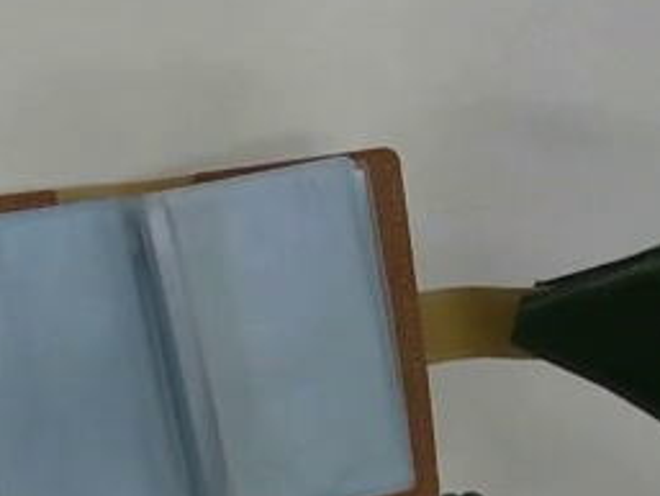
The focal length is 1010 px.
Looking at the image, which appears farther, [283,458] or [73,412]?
[283,458]

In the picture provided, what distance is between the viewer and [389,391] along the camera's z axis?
0.285 m

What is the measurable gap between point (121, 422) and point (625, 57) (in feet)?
1.060

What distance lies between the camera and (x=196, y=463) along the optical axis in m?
0.260

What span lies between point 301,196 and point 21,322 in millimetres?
86

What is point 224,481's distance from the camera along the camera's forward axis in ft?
0.861

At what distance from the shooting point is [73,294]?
0.791 feet

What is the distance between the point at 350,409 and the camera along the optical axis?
279 mm

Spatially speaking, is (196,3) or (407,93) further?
(407,93)

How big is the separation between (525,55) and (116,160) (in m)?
0.208

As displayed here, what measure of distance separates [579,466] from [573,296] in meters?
0.173

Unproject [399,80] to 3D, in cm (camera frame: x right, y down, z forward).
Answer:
(2.2, -5.6, 35.9)

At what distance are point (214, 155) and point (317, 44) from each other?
0.198ft

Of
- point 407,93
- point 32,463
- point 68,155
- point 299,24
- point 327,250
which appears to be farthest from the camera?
point 407,93

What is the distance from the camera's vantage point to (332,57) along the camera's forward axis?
13.21 inches

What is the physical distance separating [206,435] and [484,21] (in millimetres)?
212

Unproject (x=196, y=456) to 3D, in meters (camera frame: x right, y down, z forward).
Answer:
(-0.035, 0.055, 0.260)

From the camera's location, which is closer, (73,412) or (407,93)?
(73,412)

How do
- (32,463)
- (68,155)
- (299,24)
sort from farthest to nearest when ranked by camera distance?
1. (299,24)
2. (68,155)
3. (32,463)

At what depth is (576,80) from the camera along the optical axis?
0.447 m

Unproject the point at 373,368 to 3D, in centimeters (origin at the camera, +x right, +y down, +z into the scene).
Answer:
(1.2, 3.4, 28.3)

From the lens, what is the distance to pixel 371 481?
10.97 inches

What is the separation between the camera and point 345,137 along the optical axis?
335mm
